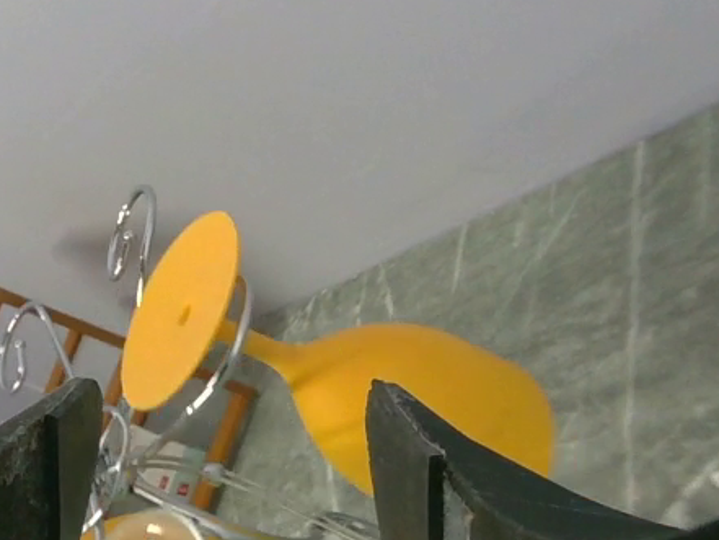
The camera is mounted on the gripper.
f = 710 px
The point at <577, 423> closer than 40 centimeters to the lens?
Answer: no
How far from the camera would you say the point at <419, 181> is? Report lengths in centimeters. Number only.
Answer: 61
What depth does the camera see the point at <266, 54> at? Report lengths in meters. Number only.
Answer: 0.49
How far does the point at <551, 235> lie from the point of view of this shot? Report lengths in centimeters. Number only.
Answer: 58
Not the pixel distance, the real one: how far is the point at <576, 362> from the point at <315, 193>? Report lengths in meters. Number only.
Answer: 0.25
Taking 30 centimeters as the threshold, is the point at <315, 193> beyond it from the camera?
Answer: yes
